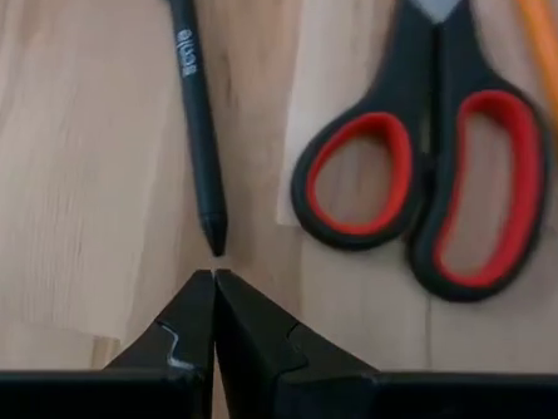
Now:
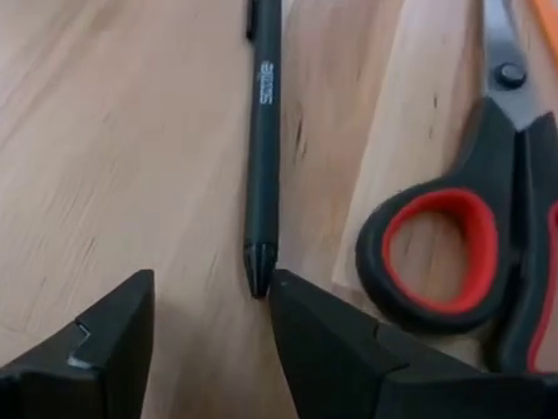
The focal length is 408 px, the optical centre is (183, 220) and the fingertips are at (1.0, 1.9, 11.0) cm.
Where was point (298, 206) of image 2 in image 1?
[239, 161]
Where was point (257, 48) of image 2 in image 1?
[173, 6]
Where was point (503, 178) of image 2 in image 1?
[420, 85]
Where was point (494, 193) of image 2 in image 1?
[409, 107]
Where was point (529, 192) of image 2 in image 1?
[444, 94]
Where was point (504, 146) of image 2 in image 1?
[421, 49]
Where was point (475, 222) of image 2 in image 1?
[394, 140]
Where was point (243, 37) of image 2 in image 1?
out of view
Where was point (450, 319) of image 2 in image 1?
[372, 236]
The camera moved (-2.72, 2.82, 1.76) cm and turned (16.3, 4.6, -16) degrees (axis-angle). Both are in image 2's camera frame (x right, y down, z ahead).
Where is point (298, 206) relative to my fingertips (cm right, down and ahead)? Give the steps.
Same point in image 1: (239, 161)
Lens distortion: small
Without the rotation = (239, 161) rotated by (-16.3, -4.6, 16) degrees = (204, 290)
Parallax in x = 204 - 298 = -94 px
Pixels from centre = 204 - 183 = 21 px
Depth = (focal length * move right - pixels from centre * move ahead) / parallax = (408 * (-2.72) - 21 * 1.76) / (-94) = (-1109.76 - 36.96) / (-94) = -1146.72 / (-94) = 12.2 cm
Right of the camera = (x - centre x) * depth / focal length = (298 - 183) * 12.2 / 408 = 3.4 cm
Down from the camera = (y - centre y) * depth / focal length = (206 - 220) * 12.2 / 408 = -0.4 cm
Offset = (right, down, depth) - fingertips = (3.4, -0.4, 12.2) - (1.0, 1.9, 11.0) = (2.4, -2.3, 1.2) cm
Between the fingers? no
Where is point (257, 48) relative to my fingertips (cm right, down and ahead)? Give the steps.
Same point in image 1: (173, 6)
Lens distortion: small
Without the rotation = (173, 6) rotated by (-16.3, -4.6, 16) degrees = (181, 137)
Parallax in y = 137 - 48 = 89 px
Pixels from centre = 137 - 220 = -83 px
Depth = (focal length * move down - pixels from centre * move ahead) / parallax = (408 * 2.82 - (-83) * 1.76) / 89 = (1150.56 - (-146.08)) / 89 = 1296.64 / 89 = 14.6 cm
Right of the camera = (x - centre x) * depth / focal length = (257 - 183) * 14.6 / 408 = 2.6 cm
Down from the camera = (y - centre y) * depth / focal length = (48 - 220) * 14.6 / 408 = -6.2 cm
Offset = (right, down, depth) - fingertips = (2.6, -6.2, 14.6) - (1.0, 1.9, 11.0) = (1.6, -8.1, 3.6) cm
Between the fingers? no
